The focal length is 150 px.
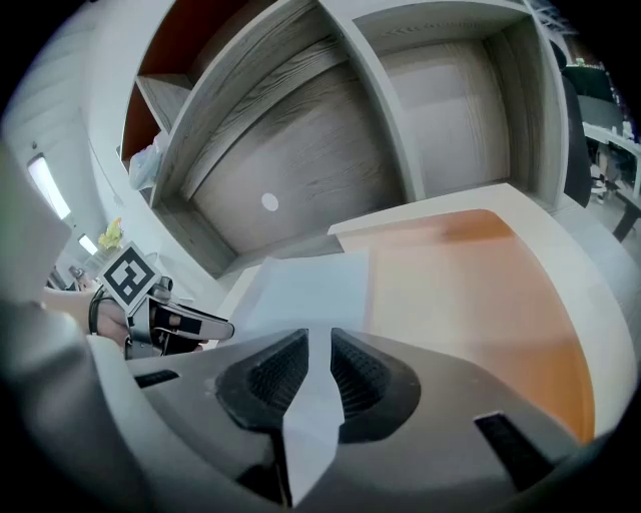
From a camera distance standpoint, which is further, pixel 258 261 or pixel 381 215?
pixel 258 261

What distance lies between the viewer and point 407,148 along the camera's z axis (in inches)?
4.86

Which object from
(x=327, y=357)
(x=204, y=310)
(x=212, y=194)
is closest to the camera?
(x=327, y=357)

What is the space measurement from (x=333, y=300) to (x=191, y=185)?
54.0cm

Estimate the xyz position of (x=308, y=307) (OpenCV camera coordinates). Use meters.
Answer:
(-0.014, 0.070, 0.197)

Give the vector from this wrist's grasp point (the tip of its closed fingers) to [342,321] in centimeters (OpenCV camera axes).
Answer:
(3.3, 2.1, 5.3)

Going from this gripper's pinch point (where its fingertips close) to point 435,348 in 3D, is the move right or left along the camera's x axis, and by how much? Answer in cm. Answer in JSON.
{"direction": "right", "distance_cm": 10.2}

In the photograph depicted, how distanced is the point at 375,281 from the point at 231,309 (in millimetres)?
282

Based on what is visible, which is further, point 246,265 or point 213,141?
point 246,265

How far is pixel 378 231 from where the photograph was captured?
19.3 centimetres

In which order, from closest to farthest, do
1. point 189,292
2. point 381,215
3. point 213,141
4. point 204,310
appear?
1. point 381,215
2. point 213,141
3. point 204,310
4. point 189,292

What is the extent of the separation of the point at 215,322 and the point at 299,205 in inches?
11.62

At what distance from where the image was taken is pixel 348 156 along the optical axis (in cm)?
25.5

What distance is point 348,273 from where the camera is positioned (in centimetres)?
20.9

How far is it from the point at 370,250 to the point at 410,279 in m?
0.075

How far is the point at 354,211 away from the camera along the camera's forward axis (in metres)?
0.327

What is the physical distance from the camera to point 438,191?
0.243m

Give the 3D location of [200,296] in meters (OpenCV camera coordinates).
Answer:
(-0.430, 0.148, 0.456)

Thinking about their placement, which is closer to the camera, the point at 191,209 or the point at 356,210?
the point at 356,210

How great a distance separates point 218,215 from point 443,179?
2.043 ft

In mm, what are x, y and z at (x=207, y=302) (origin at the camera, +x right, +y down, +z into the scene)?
(-333, 140, 381)

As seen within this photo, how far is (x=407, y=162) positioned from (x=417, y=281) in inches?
5.15

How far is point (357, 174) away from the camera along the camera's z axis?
273 millimetres

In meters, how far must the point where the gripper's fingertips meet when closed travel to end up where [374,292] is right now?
0.094

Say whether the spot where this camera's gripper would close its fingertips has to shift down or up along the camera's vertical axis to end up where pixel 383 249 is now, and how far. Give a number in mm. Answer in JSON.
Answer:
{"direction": "up", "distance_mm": 61}

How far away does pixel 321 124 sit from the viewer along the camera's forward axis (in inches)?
8.84

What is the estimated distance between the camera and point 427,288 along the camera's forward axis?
0.445 feet
